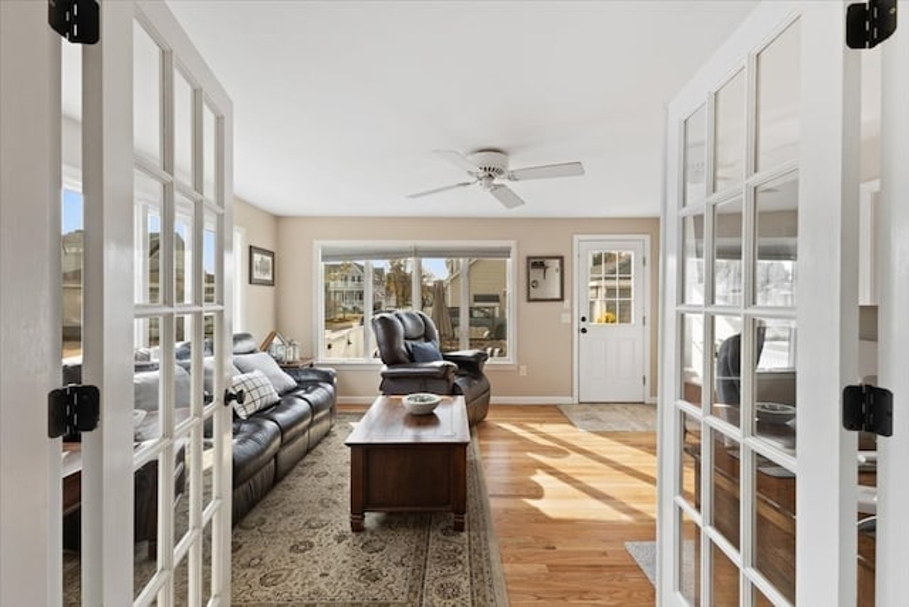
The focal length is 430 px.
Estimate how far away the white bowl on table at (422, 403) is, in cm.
294.6
